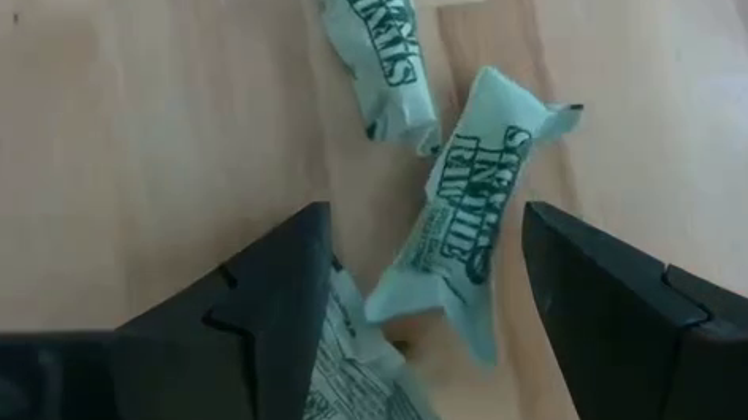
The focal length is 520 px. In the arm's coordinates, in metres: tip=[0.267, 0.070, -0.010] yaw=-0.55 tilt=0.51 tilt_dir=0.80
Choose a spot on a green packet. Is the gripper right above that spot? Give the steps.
Green packet: pixel (466, 211)
Spot straight below the gripper: (439, 228)
Gap right in the picture: about 0.004 m
Gap up in the picture: about 0.003 m
Picture right, in the arm's axes = (cos(yaw), sin(yaw)) = (cos(-0.55), sin(-0.55)) = (0.853, -0.523)
Picture up, in the arm's axes = (-sin(yaw), cos(yaw)) = (0.523, 0.853)
Move = gap right * picture right + gap up * picture up = 0.004 * (0.853, -0.523) + 0.003 * (0.523, 0.853) = (0.005, 0.000) m
Goal = tip + move = (0.267, 0.070) + (0.005, 0.000) = (0.272, 0.070) m
Distance to move = sqrt(0.005^2 + 0.000^2) = 0.005 m
Lined up (within 0.02 m)? 0.005 < 0.02, so yes
